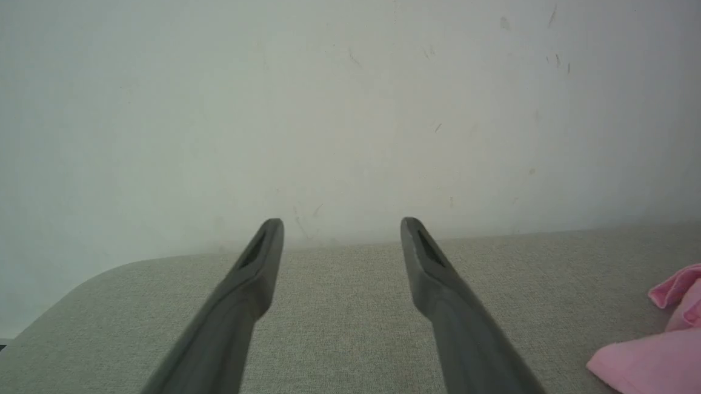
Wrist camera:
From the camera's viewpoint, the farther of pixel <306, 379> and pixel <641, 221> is pixel <641, 221>.
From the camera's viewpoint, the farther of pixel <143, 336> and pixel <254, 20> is pixel <254, 20>.
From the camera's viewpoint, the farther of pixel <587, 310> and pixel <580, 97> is pixel <580, 97>.
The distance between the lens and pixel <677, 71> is 402 millimeters.
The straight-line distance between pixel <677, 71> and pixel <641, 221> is 261 millimeters.
